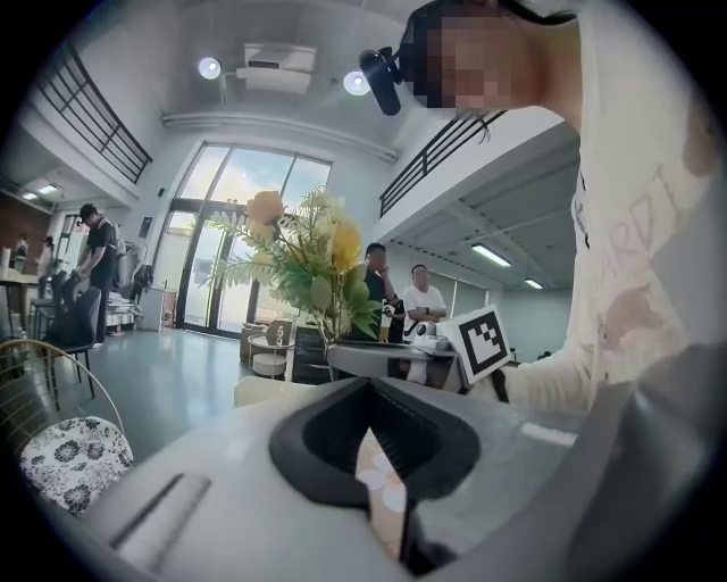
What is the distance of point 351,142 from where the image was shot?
121.07 inches

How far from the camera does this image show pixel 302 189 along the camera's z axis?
10.724 ft

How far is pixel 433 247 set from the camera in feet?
11.532

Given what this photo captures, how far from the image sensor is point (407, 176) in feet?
8.657

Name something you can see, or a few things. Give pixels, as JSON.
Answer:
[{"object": "flowers", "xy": [301, 267]}]

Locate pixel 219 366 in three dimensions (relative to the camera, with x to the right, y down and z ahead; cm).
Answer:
(-188.7, 96.8, 172.5)

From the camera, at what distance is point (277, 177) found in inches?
121.65

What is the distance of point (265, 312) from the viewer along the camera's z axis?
3.033m

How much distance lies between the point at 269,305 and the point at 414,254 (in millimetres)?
3282

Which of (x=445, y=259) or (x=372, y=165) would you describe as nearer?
(x=372, y=165)

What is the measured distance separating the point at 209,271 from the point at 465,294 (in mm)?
6256

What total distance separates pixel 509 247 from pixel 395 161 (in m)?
3.084

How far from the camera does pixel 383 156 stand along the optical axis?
3.356m

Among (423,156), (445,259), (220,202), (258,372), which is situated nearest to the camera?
(258,372)

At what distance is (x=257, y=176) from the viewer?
2934mm

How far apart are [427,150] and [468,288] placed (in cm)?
382.9

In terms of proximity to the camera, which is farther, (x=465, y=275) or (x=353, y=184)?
(x=465, y=275)

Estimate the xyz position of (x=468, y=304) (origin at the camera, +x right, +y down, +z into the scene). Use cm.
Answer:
(304.3, 34.9, 458.4)
